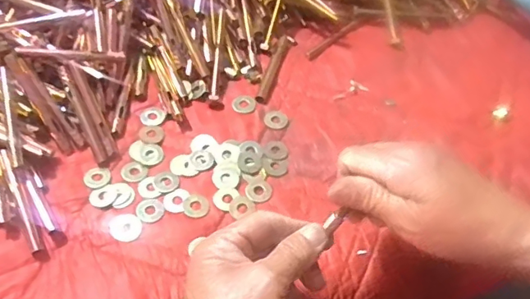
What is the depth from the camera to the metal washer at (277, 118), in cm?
47.4
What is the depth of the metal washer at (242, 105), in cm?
48.1
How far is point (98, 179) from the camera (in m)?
0.429
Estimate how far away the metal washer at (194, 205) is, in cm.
41.4
